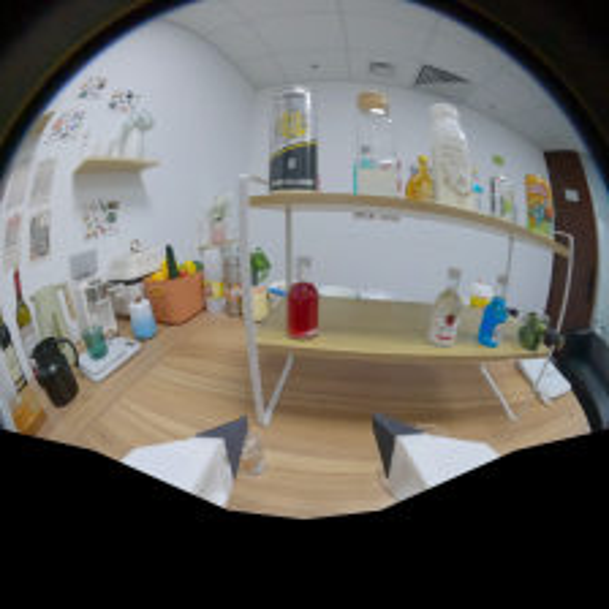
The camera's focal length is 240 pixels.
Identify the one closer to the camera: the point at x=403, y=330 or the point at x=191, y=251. point at x=403, y=330
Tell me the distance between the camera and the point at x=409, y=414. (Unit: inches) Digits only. 14.0
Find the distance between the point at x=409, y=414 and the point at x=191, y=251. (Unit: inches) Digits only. 53.7
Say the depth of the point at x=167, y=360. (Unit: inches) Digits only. 19.8
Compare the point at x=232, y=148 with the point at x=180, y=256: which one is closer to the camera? point at x=180, y=256
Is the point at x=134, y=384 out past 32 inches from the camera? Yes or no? no
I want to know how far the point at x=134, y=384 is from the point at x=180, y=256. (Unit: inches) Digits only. 37.9
